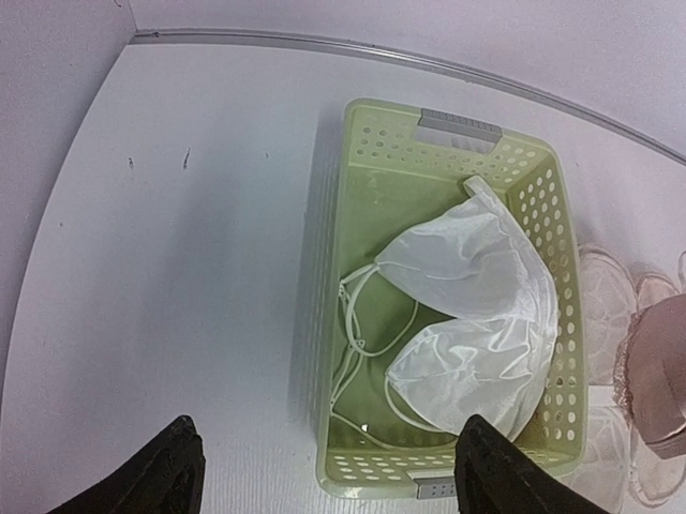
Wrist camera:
1. What is the Euclidean distance between the basket at 375,118 and the spot at pixel 196,275?
20.3 cm
2. Which is the closer of the two, the spot at pixel 441,71 or the basket at 375,118?
the basket at 375,118
3. How much extra distance from the camera does the spot at pixel 575,44 have compared with the spot at pixel 614,397?
8.5 cm
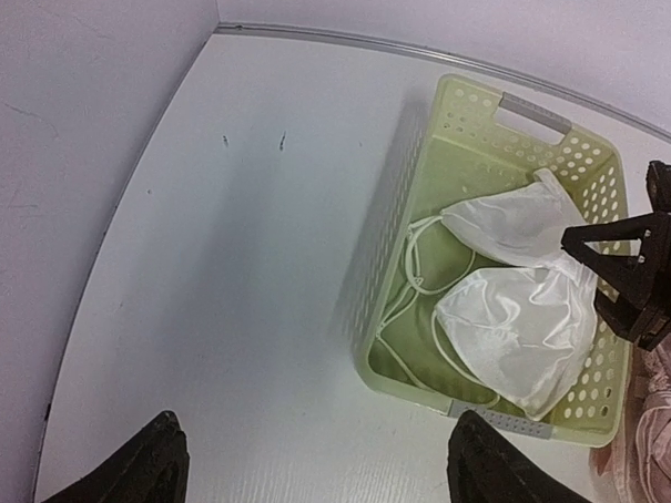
4. What is the Euclidean distance between the spot at pixel 532,157 and the spot at pixel 431,349?
23.0 cm
5. Which is the closer of the two, the spot at pixel 281,88 or the spot at pixel 79,114?
the spot at pixel 79,114
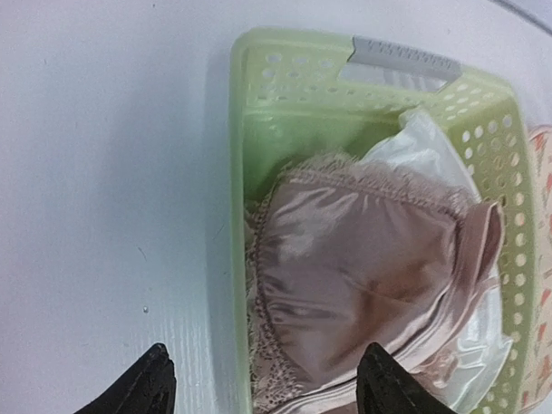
6. What is the Euclidean distance between the light green slotted basket at 239,171 and the spot at pixel 504,19?
45.7 cm
7. Which is the closer of the two, the spot at pixel 424,240 or the light green slotted basket at 239,171?
the light green slotted basket at 239,171
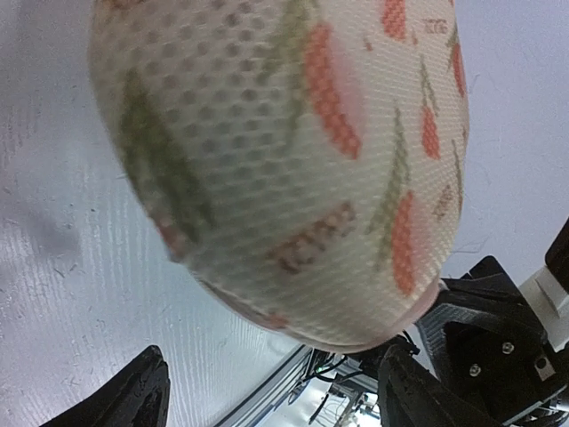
8. What is the Euclidean distance between the spot at pixel 72,48 and the spot at pixel 198,382?
24.5 cm
9. Which is the closer of the two, the spot at pixel 198,382 or the spot at pixel 166,261?
the spot at pixel 166,261
